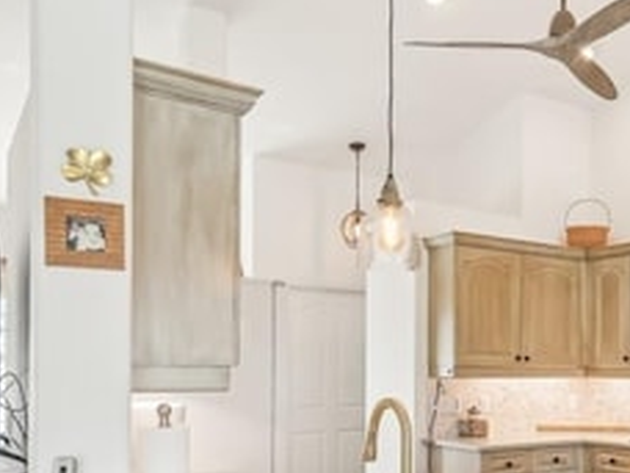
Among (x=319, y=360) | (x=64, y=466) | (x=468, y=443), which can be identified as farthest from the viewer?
(x=319, y=360)

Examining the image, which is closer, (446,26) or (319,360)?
(446,26)

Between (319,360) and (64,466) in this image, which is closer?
(64,466)

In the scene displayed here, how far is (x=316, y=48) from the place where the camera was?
5.03m

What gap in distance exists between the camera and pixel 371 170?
646 centimetres

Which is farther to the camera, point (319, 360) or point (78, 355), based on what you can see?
point (319, 360)

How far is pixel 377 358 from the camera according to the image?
533 cm

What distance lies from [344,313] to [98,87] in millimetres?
4148

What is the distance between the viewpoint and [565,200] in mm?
5765

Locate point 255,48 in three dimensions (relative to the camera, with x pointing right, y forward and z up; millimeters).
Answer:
(-275, 5034, 1077)

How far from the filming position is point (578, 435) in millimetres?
4885

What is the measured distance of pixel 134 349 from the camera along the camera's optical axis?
243cm

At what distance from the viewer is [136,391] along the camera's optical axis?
2477mm

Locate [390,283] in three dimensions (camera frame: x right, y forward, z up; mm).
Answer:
(541, 5312, -327)

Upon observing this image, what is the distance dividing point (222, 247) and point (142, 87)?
0.50 metres

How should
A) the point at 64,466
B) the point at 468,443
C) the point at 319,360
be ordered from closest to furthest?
the point at 64,466
the point at 468,443
the point at 319,360

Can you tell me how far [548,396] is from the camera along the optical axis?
5428 millimetres

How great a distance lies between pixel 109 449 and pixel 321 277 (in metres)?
4.23

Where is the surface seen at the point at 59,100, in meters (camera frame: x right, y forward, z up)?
(-0.62, 2.36, 0.33)

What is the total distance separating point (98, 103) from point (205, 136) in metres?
0.32

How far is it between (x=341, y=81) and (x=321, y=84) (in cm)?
13

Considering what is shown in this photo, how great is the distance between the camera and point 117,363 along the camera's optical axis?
2.28 m

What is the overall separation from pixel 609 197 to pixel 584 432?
1.86 metres
